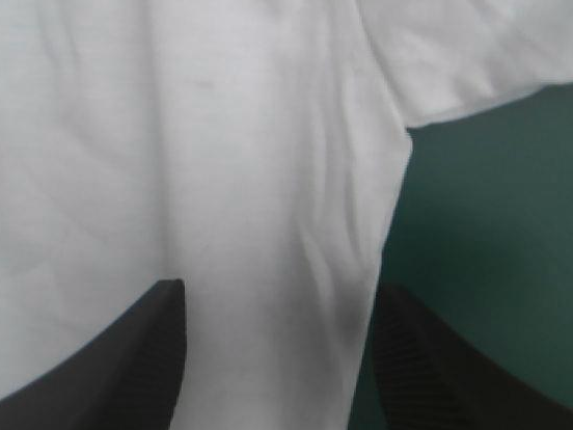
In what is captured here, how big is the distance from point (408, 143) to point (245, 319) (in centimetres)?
6.7

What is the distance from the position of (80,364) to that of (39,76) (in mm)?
96

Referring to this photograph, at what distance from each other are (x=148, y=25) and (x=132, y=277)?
0.072 m

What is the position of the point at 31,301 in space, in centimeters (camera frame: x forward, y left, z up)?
(15.7, 7.7, -2.6)

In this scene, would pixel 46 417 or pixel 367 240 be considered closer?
pixel 46 417

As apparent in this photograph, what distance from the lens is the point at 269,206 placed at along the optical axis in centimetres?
14.3

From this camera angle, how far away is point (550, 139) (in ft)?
0.431

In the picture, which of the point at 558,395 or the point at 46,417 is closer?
the point at 46,417

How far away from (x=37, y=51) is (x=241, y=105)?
0.061 meters

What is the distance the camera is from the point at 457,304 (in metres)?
0.141

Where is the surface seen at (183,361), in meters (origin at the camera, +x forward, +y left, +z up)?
(0.122, 0.024, -0.034)

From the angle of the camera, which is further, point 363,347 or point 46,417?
point 363,347

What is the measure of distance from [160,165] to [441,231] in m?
0.080

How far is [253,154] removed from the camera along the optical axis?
0.463 feet

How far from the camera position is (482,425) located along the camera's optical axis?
0.069m

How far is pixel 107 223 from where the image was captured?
15.0cm

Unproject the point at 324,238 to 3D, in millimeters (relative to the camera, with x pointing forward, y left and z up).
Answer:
(143, -10, -6)

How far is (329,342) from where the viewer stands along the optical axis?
14.8 cm

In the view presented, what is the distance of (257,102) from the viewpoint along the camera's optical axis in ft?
0.455

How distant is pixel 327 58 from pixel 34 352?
4.87 inches

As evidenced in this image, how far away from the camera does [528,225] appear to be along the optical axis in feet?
0.445
